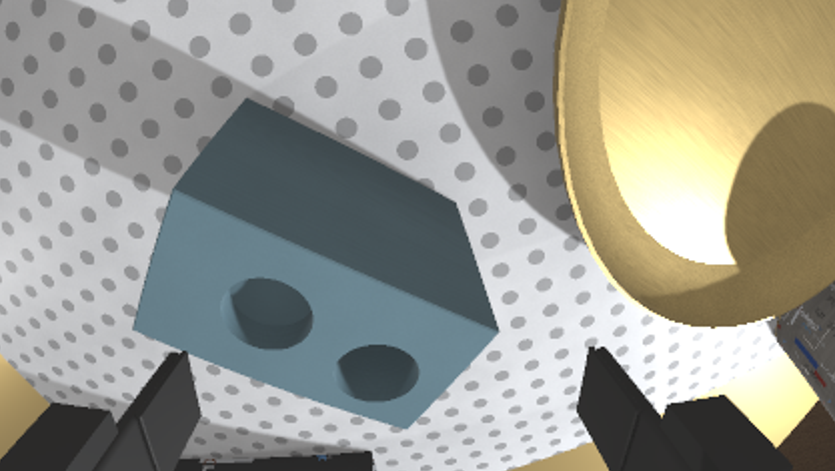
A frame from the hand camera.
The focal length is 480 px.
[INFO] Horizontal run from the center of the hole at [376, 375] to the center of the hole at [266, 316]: 36 millimetres
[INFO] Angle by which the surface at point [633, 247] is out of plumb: 64 degrees
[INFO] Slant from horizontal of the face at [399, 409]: 1 degree
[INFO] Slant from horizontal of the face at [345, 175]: 90 degrees
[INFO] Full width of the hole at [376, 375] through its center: 25 millimetres
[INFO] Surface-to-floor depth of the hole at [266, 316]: 10 millimetres
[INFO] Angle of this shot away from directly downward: 32 degrees
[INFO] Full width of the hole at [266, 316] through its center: 25 millimetres
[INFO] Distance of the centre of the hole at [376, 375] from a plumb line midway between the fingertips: 21 millimetres
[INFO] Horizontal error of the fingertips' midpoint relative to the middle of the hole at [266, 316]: 31 millimetres
